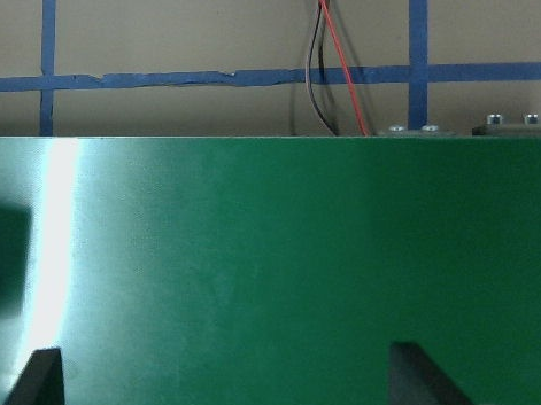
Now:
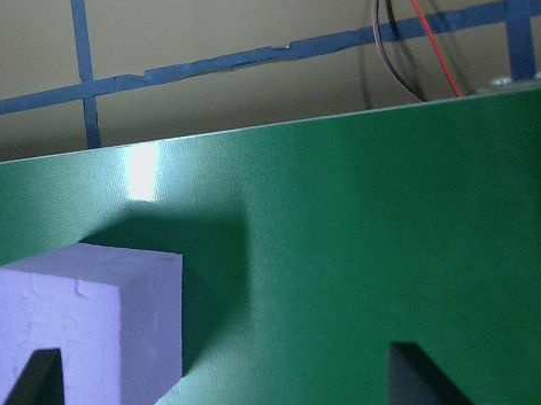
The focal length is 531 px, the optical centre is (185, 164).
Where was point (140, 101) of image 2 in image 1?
[95, 101]
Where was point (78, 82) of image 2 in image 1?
[39, 74]
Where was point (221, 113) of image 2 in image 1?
[167, 122]
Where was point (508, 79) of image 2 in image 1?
[402, 128]
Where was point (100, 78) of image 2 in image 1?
[60, 74]
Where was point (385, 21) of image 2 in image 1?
[316, 66]
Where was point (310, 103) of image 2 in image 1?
[245, 126]
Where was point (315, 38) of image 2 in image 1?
[257, 71]
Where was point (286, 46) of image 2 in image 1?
[232, 73]
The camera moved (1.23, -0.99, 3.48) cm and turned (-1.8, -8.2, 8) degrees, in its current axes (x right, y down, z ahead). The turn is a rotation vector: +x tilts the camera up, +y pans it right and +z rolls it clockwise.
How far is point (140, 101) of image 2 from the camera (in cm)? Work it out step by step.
Match in image 1: (95, 101)
Lens distortion: small
Without the rotation = (95, 101) rotated by (1.8, 8.2, -8) degrees = (162, 93)
Parallax in x = 162 - 140 = 22 px
Pixels from centre = 162 - 185 = -23 px
Depth = (focal length × move right - pixels from centre × move ahead) / parallax = (531 × 1.23 - (-23) × 3.48) / 22 = (653.13 - (-80.04)) / 22 = 733.17 / 22 = 33.3 cm
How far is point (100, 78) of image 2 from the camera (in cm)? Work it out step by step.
Match in image 1: (60, 74)
Lens distortion: small
Without the rotation = (60, 74) rotated by (1.8, 8.2, -8) degrees = (125, 72)
Parallax in x = 125 - 100 = 25 px
Pixels from centre = 125 - 185 = -60 px
Depth = (focal length × move right - pixels from centre × move ahead) / parallax = (531 × 1.23 - (-60) × 3.48) / 25 = (653.13 - (-208.8)) / 25 = 861.93 / 25 = 34.5 cm
